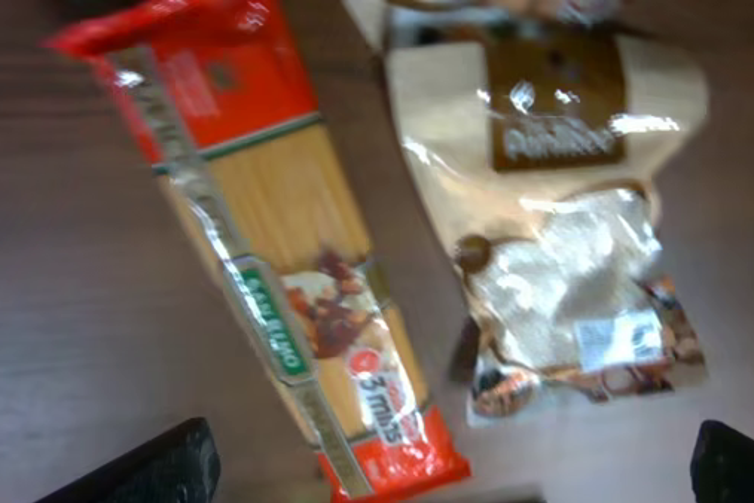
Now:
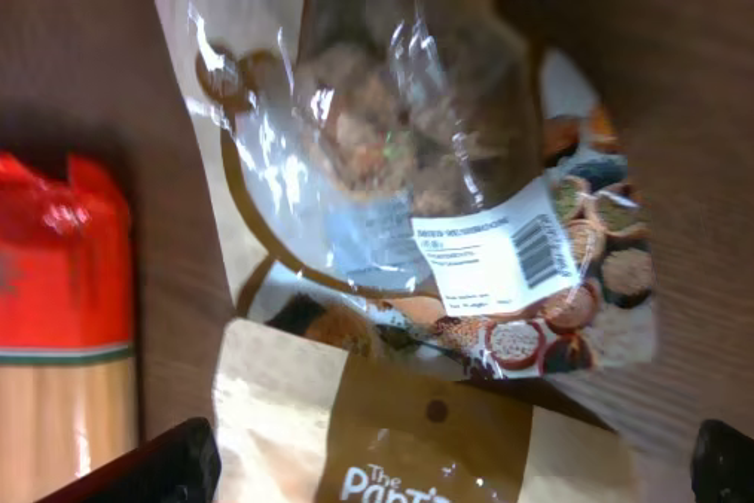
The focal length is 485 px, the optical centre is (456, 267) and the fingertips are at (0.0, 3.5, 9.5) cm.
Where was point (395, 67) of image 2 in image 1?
out of view
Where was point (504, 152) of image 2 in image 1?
out of view
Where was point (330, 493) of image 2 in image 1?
[502, 157]
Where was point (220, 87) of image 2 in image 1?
out of view
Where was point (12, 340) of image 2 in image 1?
[253, 124]
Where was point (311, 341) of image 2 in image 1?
[451, 43]
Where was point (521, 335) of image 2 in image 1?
out of view
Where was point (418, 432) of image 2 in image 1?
[548, 80]
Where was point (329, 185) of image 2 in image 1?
out of view
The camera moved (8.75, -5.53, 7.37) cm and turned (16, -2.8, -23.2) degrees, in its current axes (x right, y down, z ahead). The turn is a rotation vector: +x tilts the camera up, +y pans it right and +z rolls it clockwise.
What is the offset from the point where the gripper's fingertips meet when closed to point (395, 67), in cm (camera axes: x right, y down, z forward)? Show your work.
Match in image 1: out of view, so can't triangulate
Depth ≈ 13.4 cm
Right of the camera = (x - centre x) × depth / focal length = (395 - 456) × 13.4 / 485 = -1.7 cm
Down from the camera = (y - centre y) × depth / focal length = (67 - 267) × 13.4 / 485 = -5.5 cm
From the fingertips = (right, down, depth) - fingertips = (-1.7, -5.5, 13.4) - (0.0, 3.5, 9.5) = (-1.7, -9.0, 3.9) cm
Between the fingers? no
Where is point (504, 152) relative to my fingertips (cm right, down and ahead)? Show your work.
Match in image 1: out of view, so can't triangulate
Depth ≈ 13.9 cm
Right of the camera = (x - centre x) × depth / focal length = (504 - 456) × 13.9 / 485 = 1.4 cm
Down from the camera = (y - centre y) × depth / focal length = (152 - 267) × 13.9 / 485 = -3.3 cm
From the fingertips = (right, down, depth) - fingertips = (1.4, -3.3, 13.9) - (0.0, 3.5, 9.5) = (1.4, -6.8, 4.4) cm
Between the fingers? no
